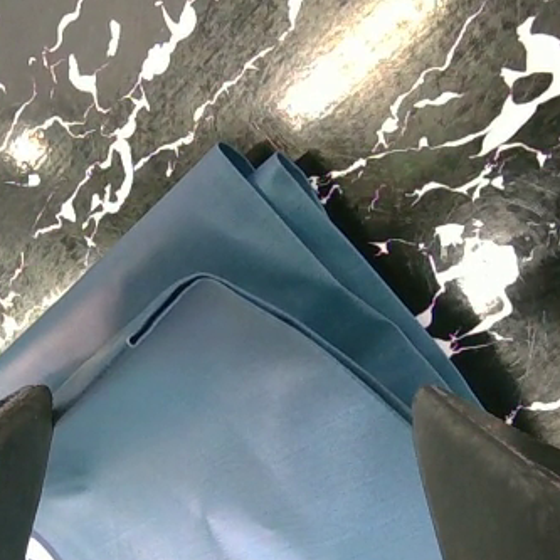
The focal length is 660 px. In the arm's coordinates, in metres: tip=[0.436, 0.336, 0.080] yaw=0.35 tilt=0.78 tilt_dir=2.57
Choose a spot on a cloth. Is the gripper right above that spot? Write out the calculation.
Cloth: pixel (236, 554)
Where the gripper would land: (298, 352)
Gap right in the picture: about -0.023 m
Gap up in the picture: about -0.076 m
Picture right, in the arm's axes = (cos(yaw), sin(yaw)) = (cos(0.35), sin(0.35)) = (0.939, 0.343)
Picture up, in the arm's axes = (-sin(yaw), cos(yaw)) = (-0.343, 0.939)
Move = gap right * picture right + gap up * picture up = -0.023 * (0.939, 0.343) + (-0.076) * (-0.343, 0.939) = (0.004, -0.079) m
Goal = tip + move = (0.436, 0.336) + (0.004, -0.079) = (0.440, 0.257) m
Distance to move = sqrt(0.004^2 + (-0.079)^2) = 0.079 m
Lined up (within 0.02 m)? 0.079 >= 0.02, so no
